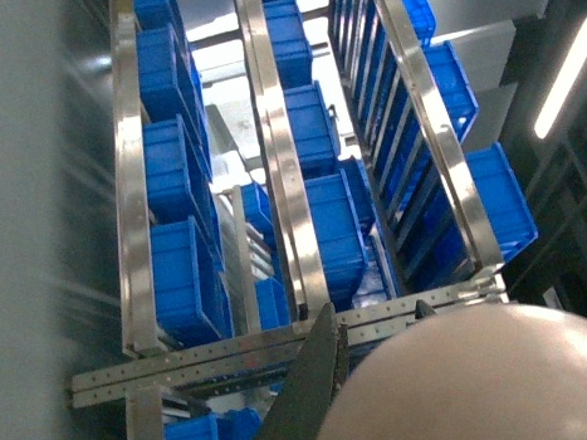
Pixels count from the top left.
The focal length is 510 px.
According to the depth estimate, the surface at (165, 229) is 1.83 m from the camera.
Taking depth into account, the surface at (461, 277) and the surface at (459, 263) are 0.05 m apart.
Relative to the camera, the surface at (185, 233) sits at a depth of 1.81 m.
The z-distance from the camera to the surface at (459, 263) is 1.71 m.
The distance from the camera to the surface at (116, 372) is 1.73 m.
